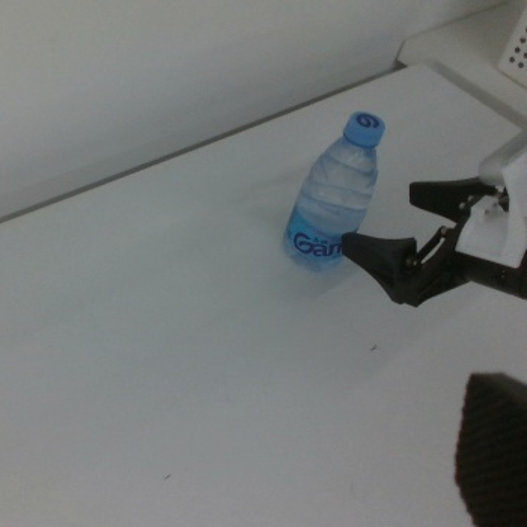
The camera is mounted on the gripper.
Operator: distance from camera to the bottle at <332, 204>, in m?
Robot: 0.623 metres.
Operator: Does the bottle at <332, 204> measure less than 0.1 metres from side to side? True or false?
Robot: True.
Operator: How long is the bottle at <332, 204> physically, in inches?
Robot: 6.2 inches.
